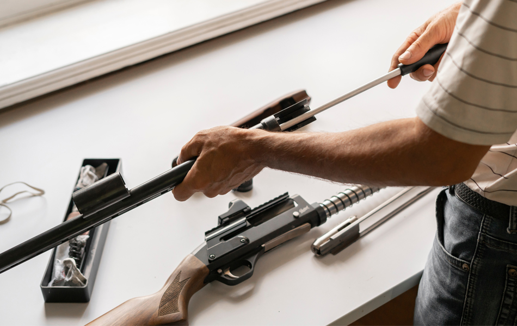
the black plastic tray depth = 0.911 m.
distance from camera to the recoil spring = 0.957 m.
deeper object, point 11,89 vs point 486,14 = Point 11,89.
Euclidean distance the recoil spring at 346,199 to the black plastic tray at 88,251 = 0.437 m.
measured distance point 486,14 to point 145,149 = 0.750 m.
measured depth of point 45,123 = 1.267 m.
camera range to point 145,149 = 1.159 m.
